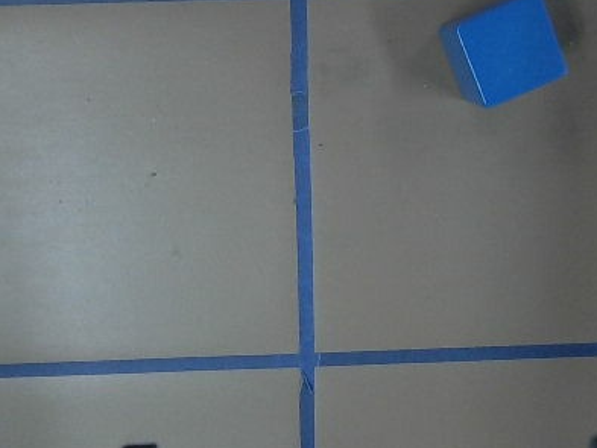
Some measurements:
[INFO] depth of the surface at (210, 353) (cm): 47.5
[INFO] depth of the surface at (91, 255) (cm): 45.7
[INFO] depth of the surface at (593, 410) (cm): 48.7
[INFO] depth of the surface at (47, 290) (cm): 46.3
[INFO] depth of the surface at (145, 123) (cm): 43.6
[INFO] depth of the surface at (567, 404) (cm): 48.6
